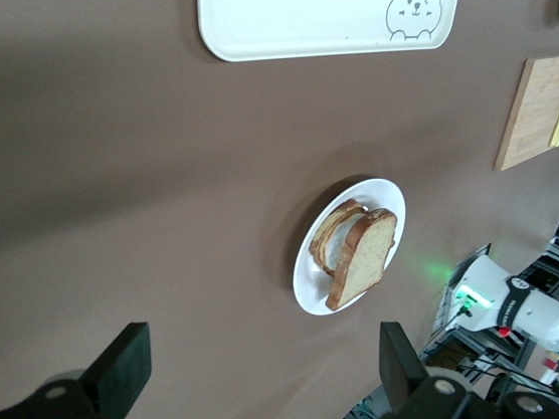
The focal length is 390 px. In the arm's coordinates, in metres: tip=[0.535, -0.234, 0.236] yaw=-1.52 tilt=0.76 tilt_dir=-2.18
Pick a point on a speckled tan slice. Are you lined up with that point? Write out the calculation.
Speckled tan slice: at (365, 258)
Spot straight below the gripper: (109, 146)
Offset right in the image: about 0.268 m
Offset up in the image: about -0.223 m
Image right, in the arm's axes = (cos(yaw), sin(yaw)) = (cos(-1.52), sin(-1.52)) = (0.051, -0.999)
Image up, in the arm's axes = (-sin(yaw), cos(yaw)) = (0.999, 0.051)
Move = offset right * image right + offset up * image up = 0.268 * (0.051, -0.999) + (-0.223) * (0.999, 0.051) = (-0.209, -0.279) m
Goal = tip + move = (0.535, -0.234) + (-0.209, -0.279) = (0.326, -0.513) m
Length of the move = sqrt((-0.209)^2 + (-0.279)^2) = 0.349 m
Lined up (within 0.02 m)? 0.349 >= 0.02, so no
